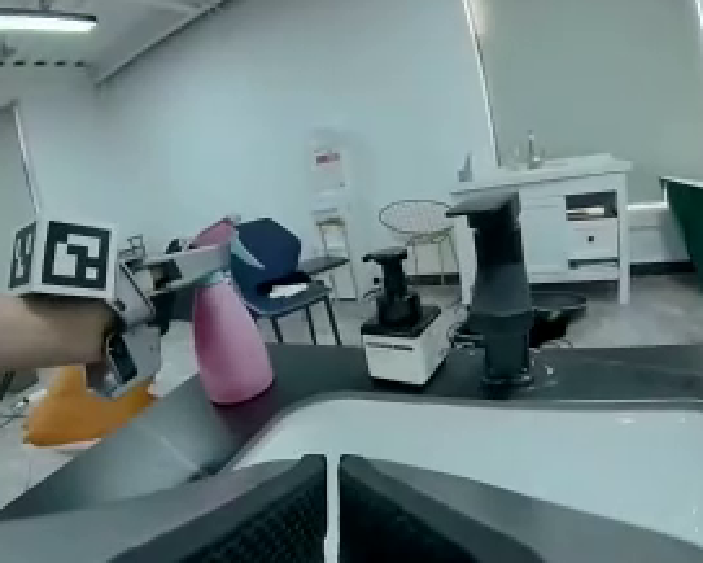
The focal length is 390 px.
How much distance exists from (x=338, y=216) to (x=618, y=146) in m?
1.999

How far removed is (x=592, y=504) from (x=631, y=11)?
9.977 feet

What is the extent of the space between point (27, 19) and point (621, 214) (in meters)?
3.951

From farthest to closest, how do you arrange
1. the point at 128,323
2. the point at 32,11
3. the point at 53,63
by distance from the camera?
1. the point at 53,63
2. the point at 32,11
3. the point at 128,323

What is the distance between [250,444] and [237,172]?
348.7 cm

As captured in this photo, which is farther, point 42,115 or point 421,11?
point 42,115

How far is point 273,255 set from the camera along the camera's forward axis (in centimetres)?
219.6

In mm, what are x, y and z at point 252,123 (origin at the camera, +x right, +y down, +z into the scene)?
(-878, -1420, 3282)

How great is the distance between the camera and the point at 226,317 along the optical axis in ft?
1.492

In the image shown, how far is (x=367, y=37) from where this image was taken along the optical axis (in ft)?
8.722

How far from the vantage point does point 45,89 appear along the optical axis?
3.316 meters

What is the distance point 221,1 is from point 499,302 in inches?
153.94

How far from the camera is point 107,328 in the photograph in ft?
0.992

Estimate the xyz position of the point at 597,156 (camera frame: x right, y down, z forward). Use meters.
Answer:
(1.617, -0.795, 2.270)

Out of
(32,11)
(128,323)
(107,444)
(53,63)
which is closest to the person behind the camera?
(128,323)

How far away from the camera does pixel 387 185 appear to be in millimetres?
2993

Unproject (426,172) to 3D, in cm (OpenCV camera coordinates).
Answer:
(56.8, -81.1, 284.3)

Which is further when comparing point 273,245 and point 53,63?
point 53,63

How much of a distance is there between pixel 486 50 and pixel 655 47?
114.7 centimetres

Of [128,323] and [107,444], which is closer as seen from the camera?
[128,323]

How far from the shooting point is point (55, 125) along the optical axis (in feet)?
11.420

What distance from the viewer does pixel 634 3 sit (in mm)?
1913

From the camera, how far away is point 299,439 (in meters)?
0.413
